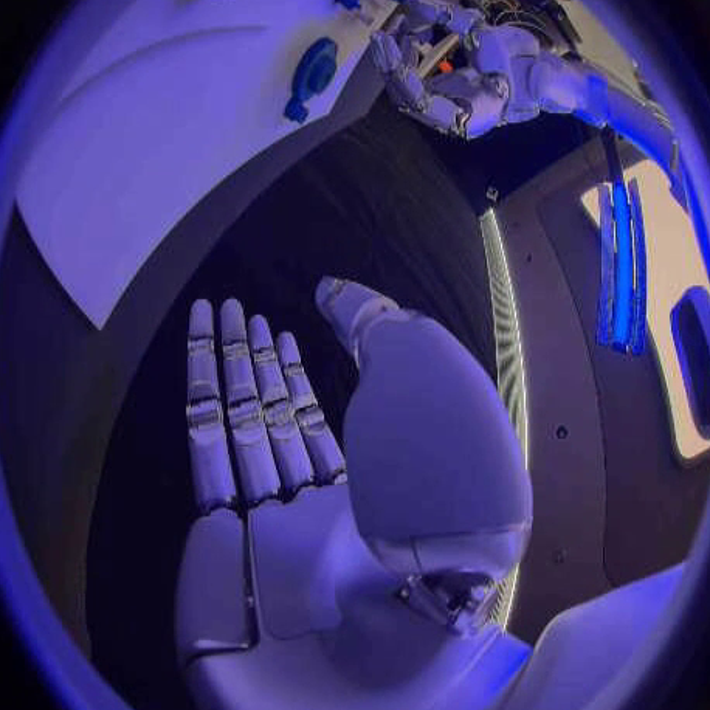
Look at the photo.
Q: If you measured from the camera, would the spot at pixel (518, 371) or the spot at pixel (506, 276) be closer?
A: The spot at pixel (518, 371), by the look of it.
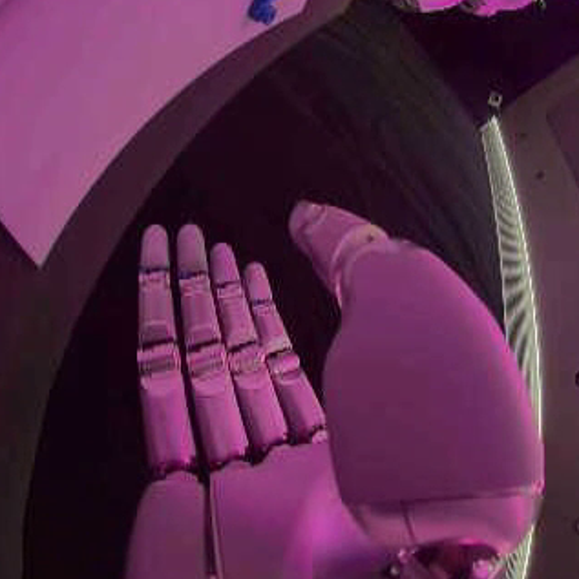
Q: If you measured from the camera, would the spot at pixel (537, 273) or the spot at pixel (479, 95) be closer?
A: The spot at pixel (537, 273), by the look of it.
